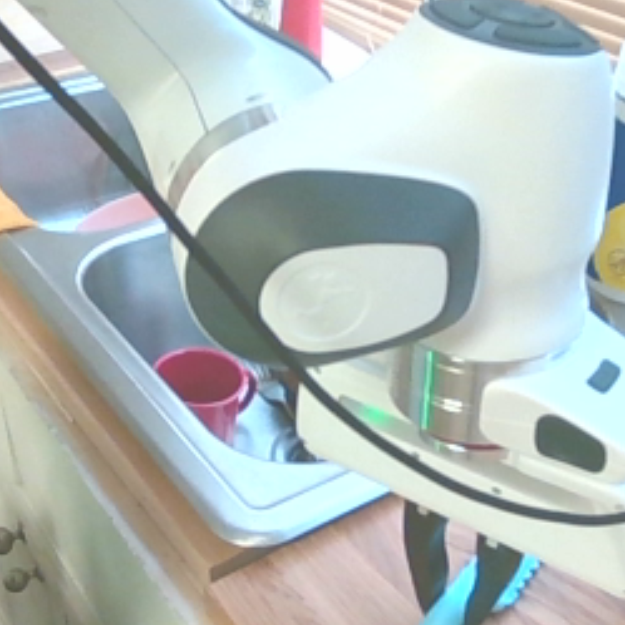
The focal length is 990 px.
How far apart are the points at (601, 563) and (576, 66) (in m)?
0.228
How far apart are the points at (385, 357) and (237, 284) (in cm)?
15.8
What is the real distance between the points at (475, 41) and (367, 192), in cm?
6.5
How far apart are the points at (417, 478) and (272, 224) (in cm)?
20.7
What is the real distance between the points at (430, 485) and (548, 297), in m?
0.140
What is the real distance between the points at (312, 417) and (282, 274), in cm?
19.6
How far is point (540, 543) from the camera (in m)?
0.474
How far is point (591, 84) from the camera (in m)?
0.356
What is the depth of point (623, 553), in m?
0.443
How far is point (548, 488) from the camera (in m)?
0.457
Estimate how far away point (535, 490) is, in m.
0.463
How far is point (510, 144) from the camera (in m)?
0.356
